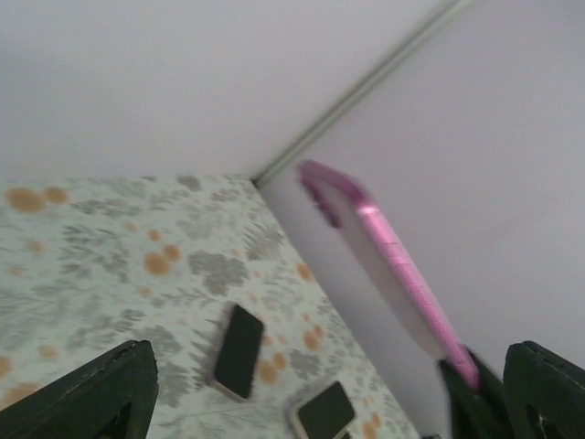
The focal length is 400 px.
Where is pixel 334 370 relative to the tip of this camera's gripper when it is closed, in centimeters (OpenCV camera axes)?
(7.1, 25.5, 65.7)

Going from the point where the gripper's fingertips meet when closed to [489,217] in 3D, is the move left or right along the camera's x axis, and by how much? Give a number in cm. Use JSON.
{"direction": "right", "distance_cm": 38.9}

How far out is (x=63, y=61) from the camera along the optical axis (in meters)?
0.412

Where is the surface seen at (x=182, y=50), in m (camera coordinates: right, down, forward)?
(-0.132, -0.204, 0.487)

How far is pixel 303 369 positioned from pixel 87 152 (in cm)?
48.1

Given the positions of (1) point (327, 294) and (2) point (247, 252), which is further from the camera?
(1) point (327, 294)

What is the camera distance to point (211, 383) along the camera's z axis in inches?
21.39

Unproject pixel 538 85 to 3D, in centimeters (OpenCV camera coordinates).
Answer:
(46.0, -25.0, 69.8)

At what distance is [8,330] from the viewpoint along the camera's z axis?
1.372 feet

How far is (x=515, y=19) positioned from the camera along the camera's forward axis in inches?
27.66

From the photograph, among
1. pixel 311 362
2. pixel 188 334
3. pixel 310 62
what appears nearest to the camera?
pixel 188 334

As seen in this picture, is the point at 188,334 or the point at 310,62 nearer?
the point at 188,334

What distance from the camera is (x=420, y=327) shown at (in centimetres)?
19.0

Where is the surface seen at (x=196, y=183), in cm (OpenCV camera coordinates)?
(-18.7, -7.1, 79.2)

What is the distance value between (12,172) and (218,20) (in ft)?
1.030

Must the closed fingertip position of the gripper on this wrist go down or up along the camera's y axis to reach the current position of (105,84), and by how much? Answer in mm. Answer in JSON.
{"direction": "up", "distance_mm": 189}

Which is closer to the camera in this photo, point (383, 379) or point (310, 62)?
point (310, 62)

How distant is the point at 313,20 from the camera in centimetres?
57.5

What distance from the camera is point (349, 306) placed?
3.037 ft

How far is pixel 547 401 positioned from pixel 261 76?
623 millimetres

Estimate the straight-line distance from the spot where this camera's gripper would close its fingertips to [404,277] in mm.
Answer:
77

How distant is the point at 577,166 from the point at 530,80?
0.183 meters

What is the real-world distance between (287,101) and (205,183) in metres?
0.232

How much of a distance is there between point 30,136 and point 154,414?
13.83 inches

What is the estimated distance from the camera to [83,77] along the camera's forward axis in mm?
443

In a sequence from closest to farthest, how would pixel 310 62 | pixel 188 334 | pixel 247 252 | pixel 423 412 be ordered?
pixel 188 334 → pixel 310 62 → pixel 247 252 → pixel 423 412

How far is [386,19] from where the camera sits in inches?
26.94
